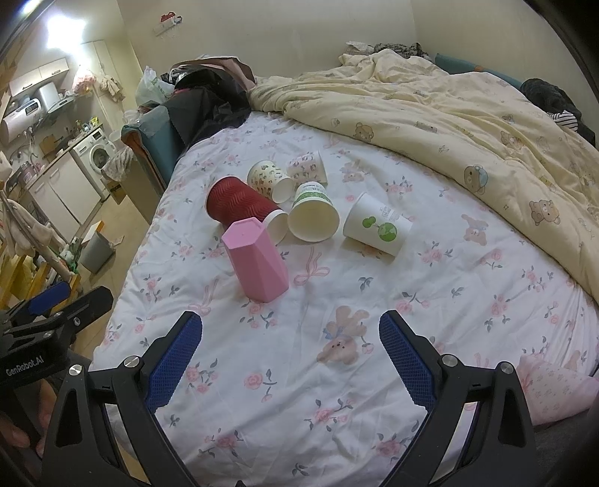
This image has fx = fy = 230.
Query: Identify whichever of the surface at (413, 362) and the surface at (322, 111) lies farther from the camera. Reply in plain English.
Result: Ranking the surface at (413, 362) and the surface at (322, 111) by depth, the farther comes out as the surface at (322, 111).
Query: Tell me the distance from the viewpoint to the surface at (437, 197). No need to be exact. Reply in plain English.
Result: Seen from the camera, the surface at (437, 197) lies at a depth of 338 mm.
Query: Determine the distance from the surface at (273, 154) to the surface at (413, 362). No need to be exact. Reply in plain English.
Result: The straight-line distance between the surface at (273, 154) and the surface at (413, 362) is 578 mm.
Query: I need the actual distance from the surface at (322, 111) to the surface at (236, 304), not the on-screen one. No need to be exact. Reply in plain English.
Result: Measured in 3D, the distance from the surface at (322, 111) to the surface at (236, 304) is 562 mm.
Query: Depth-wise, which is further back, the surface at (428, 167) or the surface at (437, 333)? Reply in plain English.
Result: Of the surface at (428, 167) and the surface at (437, 333), the more distant from the viewpoint is the surface at (428, 167).
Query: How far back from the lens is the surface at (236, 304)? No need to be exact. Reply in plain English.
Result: The camera depth at the surface at (236, 304) is 302 mm.
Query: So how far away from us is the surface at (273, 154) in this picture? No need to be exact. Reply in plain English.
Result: The estimated depth of the surface at (273, 154) from the camera is 563 mm.
